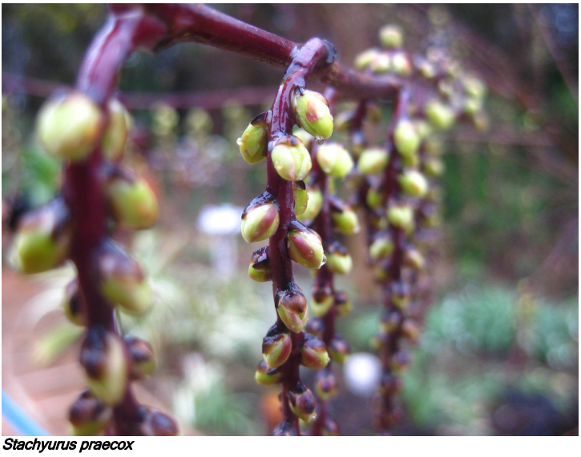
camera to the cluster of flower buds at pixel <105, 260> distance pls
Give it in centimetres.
5.4 centimetres.
